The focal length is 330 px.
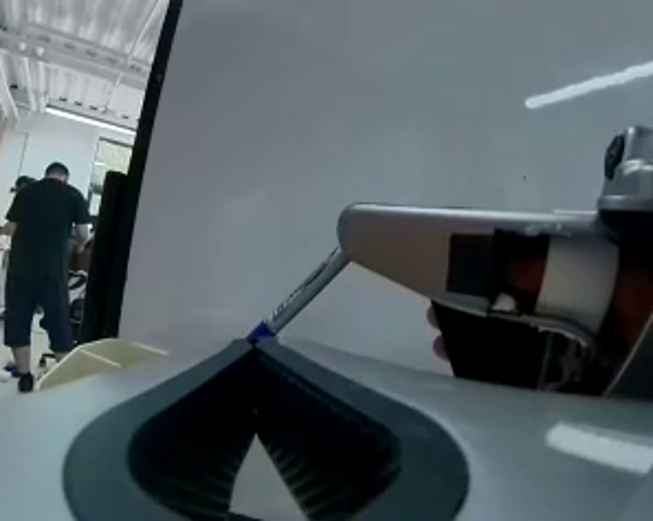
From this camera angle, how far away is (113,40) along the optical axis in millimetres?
2368

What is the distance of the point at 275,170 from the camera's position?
0.285m

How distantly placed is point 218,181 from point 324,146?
10.3 centimetres

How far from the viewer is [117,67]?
2.610 metres

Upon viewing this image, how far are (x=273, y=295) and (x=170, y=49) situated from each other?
294 mm

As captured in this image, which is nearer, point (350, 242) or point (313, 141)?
point (350, 242)

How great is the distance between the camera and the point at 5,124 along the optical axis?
255.7 centimetres

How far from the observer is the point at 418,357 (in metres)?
0.270

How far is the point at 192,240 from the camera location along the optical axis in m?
0.286

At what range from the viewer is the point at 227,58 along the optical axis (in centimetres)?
29.1

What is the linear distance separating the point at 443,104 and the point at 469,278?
233 millimetres

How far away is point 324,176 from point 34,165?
430.7cm

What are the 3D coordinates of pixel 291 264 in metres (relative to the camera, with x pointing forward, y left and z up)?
(0.281, 0.029, -0.004)

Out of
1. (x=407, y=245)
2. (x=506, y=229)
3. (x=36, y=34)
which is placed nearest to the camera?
(x=506, y=229)

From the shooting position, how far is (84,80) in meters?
2.704

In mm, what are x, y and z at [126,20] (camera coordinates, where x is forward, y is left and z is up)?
(2131, 1764, 2164)

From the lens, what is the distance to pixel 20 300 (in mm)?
1578

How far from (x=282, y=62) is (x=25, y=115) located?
14.539 ft

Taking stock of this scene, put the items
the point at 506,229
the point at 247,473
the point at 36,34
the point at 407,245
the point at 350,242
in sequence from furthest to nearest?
the point at 36,34 > the point at 247,473 > the point at 350,242 > the point at 407,245 > the point at 506,229

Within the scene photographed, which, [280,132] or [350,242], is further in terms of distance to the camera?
[280,132]

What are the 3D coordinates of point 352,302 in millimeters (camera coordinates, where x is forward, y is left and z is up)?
(276, -21, -34)

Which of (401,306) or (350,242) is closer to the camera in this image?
(350,242)

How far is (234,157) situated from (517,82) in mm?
282
